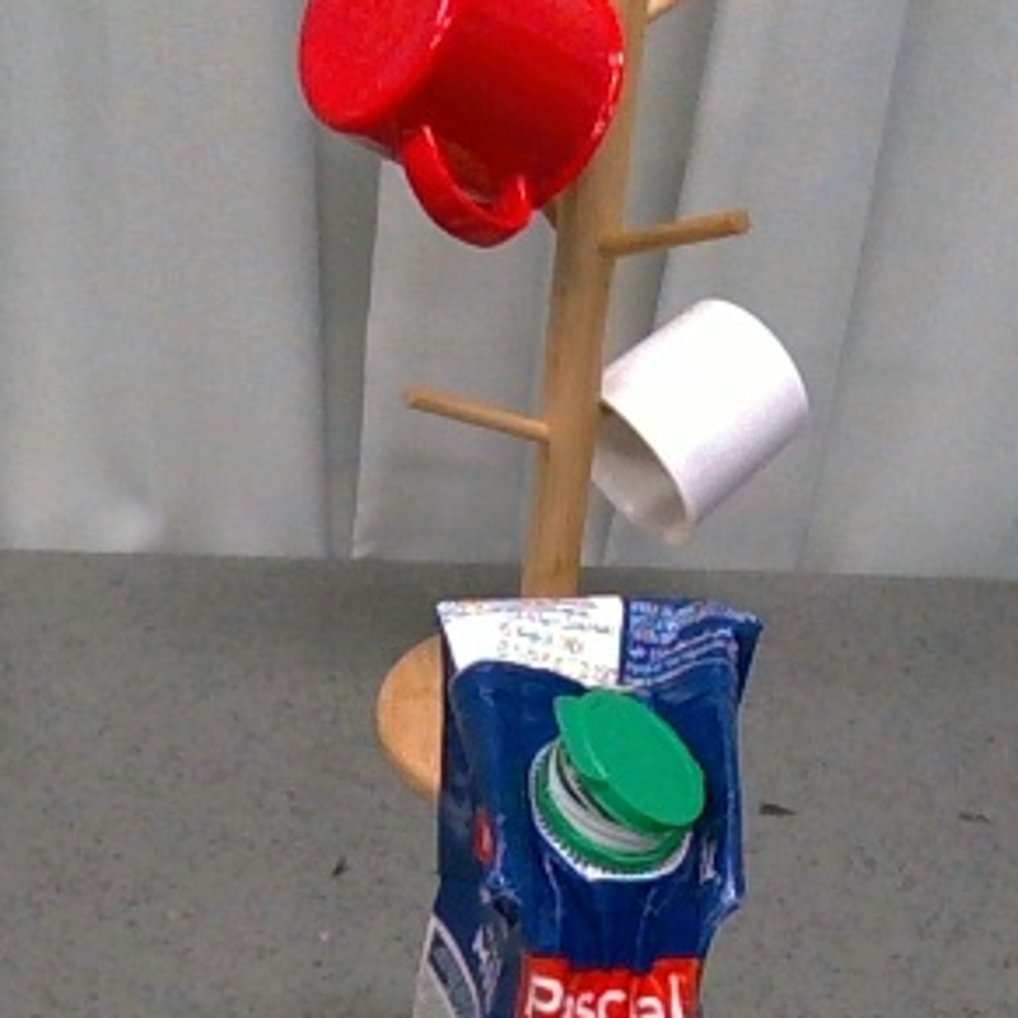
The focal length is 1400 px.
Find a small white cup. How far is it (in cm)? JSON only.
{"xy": [701, 400], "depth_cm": 50.4}
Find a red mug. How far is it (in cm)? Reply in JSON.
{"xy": [460, 57], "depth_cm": 37.7}
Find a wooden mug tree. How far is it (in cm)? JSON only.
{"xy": [592, 208], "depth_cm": 45.6}
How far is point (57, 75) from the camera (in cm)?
57.0
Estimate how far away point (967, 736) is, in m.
0.61
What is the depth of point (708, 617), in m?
0.28
